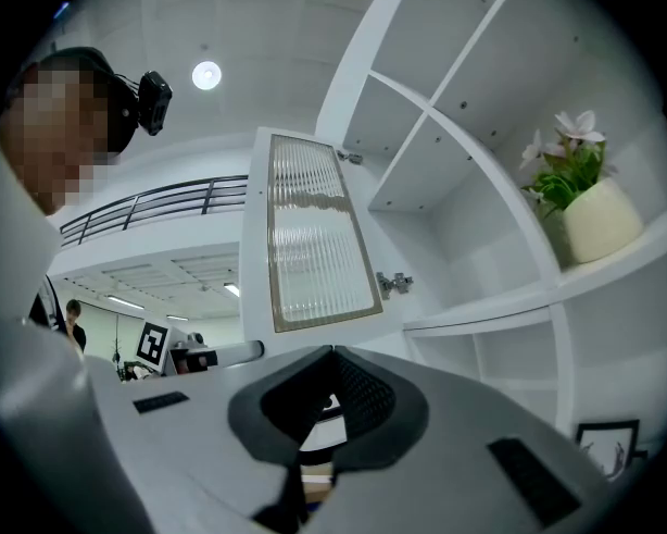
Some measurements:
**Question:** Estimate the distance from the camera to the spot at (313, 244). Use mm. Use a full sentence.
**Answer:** Looking through the camera, the spot at (313, 244) is about 352 mm away.

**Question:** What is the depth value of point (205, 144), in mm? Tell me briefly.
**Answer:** The camera's distance to point (205, 144) comes out to 2343 mm.

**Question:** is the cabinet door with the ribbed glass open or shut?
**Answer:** open

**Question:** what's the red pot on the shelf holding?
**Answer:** the pot is actually cream, and it holds a flowering plant

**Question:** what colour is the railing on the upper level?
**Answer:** black

